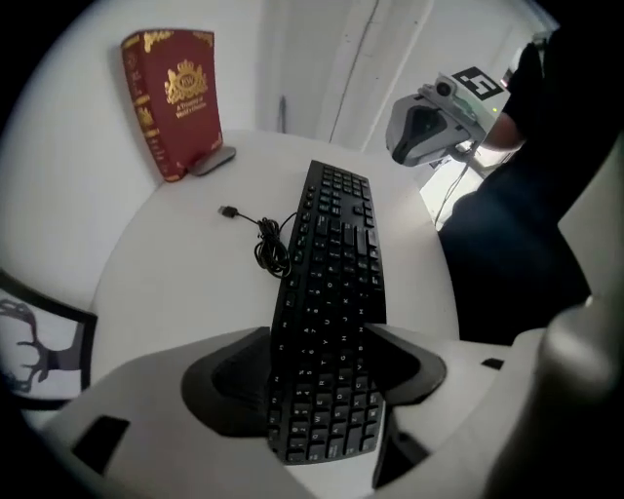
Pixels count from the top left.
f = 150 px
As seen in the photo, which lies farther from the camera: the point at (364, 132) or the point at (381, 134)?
The point at (381, 134)
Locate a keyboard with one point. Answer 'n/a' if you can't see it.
(337, 263)
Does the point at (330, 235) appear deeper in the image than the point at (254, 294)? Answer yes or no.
Yes
